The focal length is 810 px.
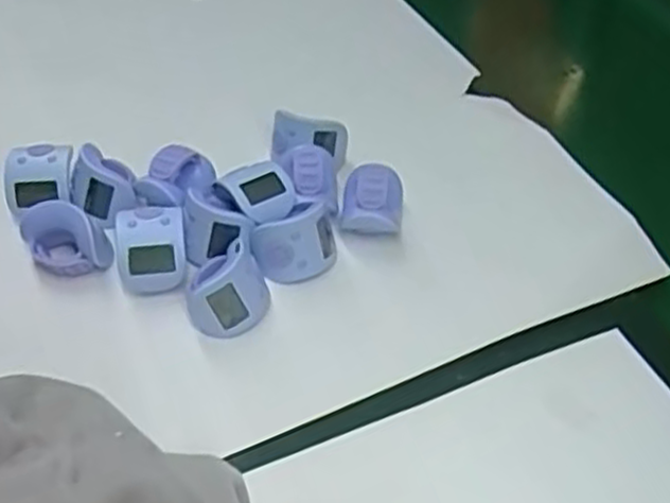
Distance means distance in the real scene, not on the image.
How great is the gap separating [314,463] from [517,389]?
0.299ft

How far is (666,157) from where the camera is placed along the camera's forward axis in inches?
75.88

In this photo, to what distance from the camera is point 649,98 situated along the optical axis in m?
1.863

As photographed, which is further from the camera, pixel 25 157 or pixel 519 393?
pixel 25 157

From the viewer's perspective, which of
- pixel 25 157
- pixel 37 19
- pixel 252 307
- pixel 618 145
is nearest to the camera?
pixel 252 307

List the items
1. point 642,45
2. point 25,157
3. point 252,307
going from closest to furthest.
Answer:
point 252,307
point 25,157
point 642,45

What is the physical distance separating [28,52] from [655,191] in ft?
5.117

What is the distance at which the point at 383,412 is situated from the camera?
33.8 centimetres

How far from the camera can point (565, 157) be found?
42.9 centimetres

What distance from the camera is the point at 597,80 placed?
1.906 m

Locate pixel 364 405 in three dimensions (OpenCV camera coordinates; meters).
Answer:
(0.012, 0.064, 0.338)

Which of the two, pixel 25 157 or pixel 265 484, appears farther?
pixel 25 157

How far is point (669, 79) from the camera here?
1.809 meters

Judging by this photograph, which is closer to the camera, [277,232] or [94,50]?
[277,232]

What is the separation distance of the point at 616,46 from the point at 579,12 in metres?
0.112

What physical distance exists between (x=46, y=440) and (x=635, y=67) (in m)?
1.798

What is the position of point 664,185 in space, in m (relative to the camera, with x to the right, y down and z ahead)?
(0.789, -0.159, 1.968)

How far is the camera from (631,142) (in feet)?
6.420

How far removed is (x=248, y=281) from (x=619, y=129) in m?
1.772

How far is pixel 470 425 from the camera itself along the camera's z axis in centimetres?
33.6

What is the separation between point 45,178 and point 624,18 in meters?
1.637

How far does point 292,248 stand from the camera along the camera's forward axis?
14.61 inches

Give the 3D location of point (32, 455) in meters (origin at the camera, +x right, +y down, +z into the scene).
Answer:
(-0.098, 0.066, 0.263)
